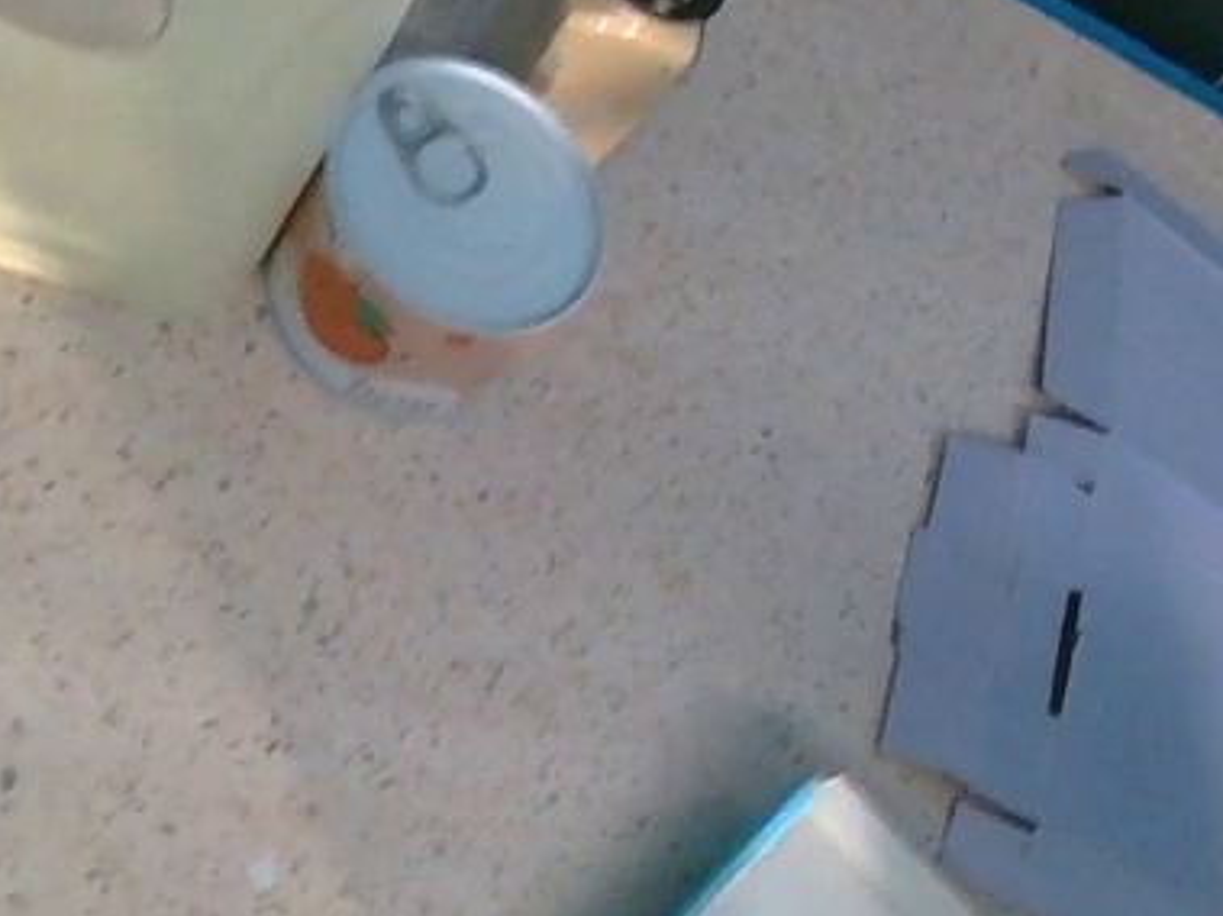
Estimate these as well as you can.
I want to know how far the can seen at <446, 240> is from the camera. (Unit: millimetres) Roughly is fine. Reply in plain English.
The can seen at <446, 240> sits about 310 mm away.
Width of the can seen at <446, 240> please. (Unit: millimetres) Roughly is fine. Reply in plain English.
I'd put it at 69 mm.
